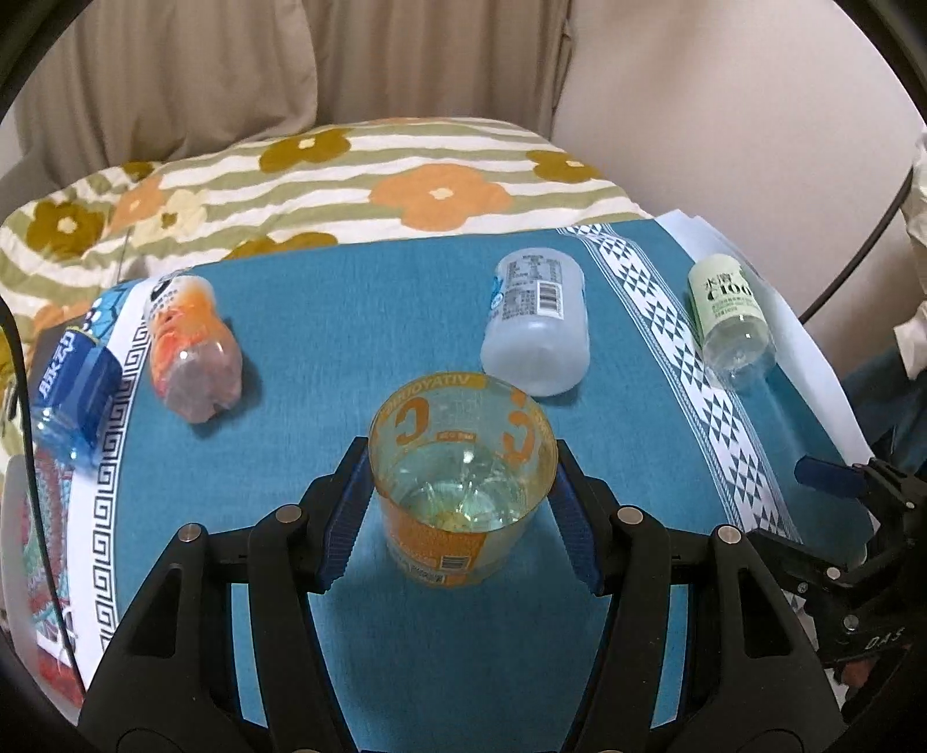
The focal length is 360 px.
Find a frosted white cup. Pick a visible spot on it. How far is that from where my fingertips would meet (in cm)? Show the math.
Where the fingertips would meet: at (460, 447), depth ≈ 13.1 cm
Frosted white cup: at (536, 324), depth ≈ 17.0 cm
Ahead = object depth - fingertip depth = 17.0 - 13.1 = 3.9 cm
Right of the fingertips ≈ 3.7 cm
Down from the fingertips ≈ -4.9 cm
Distance = √(ahead² + right² + down²) = √(3.9² + 3.7² + (-4.9)²) = 7.3 cm
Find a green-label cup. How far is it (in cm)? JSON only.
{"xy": [730, 318], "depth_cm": 20.7}
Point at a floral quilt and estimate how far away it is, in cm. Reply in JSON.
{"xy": [347, 179], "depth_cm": 70.5}
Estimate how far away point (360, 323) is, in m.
0.236
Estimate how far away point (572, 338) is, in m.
0.173
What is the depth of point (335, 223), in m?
0.612
